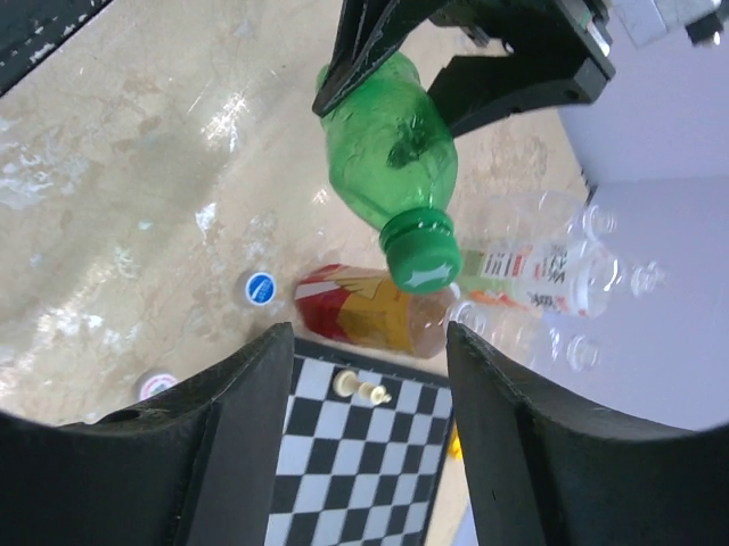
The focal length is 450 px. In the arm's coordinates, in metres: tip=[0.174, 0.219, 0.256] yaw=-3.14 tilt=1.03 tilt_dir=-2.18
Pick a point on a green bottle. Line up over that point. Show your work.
Green bottle: at (391, 150)
Spot straight below the gripper: (138, 278)
Gap right in the picture ≈ 0.040 m
Gap up in the picture ≈ 0.069 m
Picture right, in the arm's axes = (cos(yaw), sin(yaw)) = (cos(-3.14), sin(-3.14)) = (-1.000, -0.002)
Picture up, in the arm's axes = (-sin(yaw), cos(yaw)) = (0.002, -1.000)
Move = gap right * picture right + gap up * picture up = 0.040 * (-1.000, -0.002) + 0.069 * (0.002, -1.000) = (-0.040, -0.069) m
Goal = tip + move = (0.174, 0.219) + (-0.040, -0.069) = (0.134, 0.150) m
Length of the move = sqrt((-0.040)^2 + (-0.069)^2) = 0.080 m
Lined up to begin with (within 0.02 m)? 0.080 >= 0.02, so no
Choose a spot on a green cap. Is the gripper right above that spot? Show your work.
Green cap: at (418, 243)
Spot straight below the gripper: (138, 278)
Gap right in the picture ≈ 0.031 m
Gap up in the picture ≈ 0.029 m
Picture right, in the arm's axes = (cos(yaw), sin(yaw)) = (cos(-3.14), sin(-3.14)) = (-1.000, -0.002)
Picture up, in the arm's axes = (-sin(yaw), cos(yaw)) = (0.002, -1.000)
Move = gap right * picture right + gap up * picture up = 0.031 * (-1.000, -0.002) + 0.029 * (0.002, -1.000) = (-0.031, -0.029) m
Goal = tip + move = (0.174, 0.219) + (-0.031, -0.029) = (0.143, 0.190) m
Length of the move = sqrt((-0.031)^2 + (-0.029)^2) = 0.042 m
Lined up (within 0.02 m)? 0.042 >= 0.02, so no
